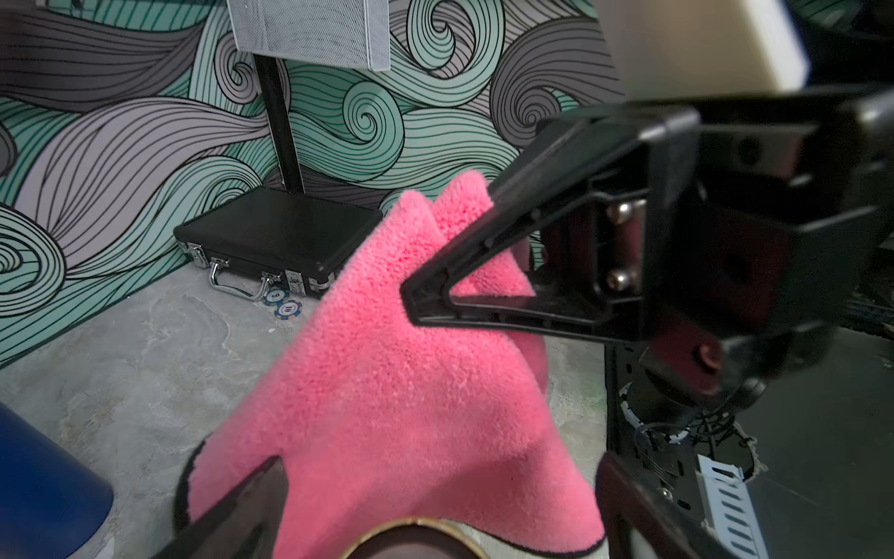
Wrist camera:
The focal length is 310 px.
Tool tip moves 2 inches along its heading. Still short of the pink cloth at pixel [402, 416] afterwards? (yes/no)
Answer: No
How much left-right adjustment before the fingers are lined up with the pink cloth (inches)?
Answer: left 0.6
